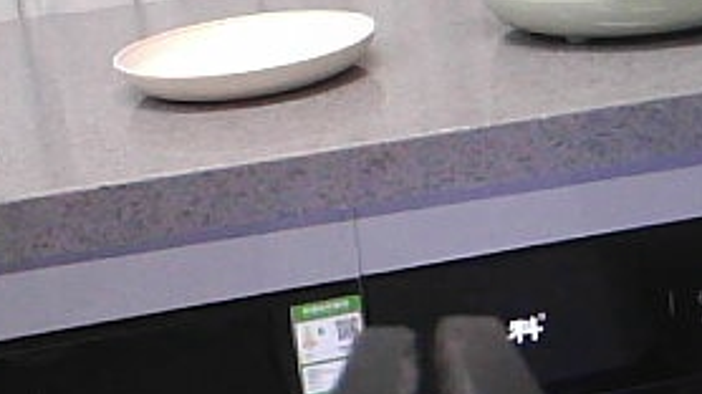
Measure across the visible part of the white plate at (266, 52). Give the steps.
Actual span ≈ 18.6 cm
Edge pixels: (129, 78), (373, 32)
Apparent span = √((373 - 129)² + (78 - 32)²) = 248 px
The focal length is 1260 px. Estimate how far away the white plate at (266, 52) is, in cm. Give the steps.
Distance = focal length × actual span / apparent span = 1260 × 18.6 / 248 = 94.5 cm
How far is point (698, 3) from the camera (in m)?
0.864
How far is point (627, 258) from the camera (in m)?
0.802
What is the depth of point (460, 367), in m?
0.107
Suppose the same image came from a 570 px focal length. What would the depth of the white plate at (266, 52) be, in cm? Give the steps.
Distance = focal length × actual span / apparent span = 570 × 18.6 / 248 = 42.8 cm
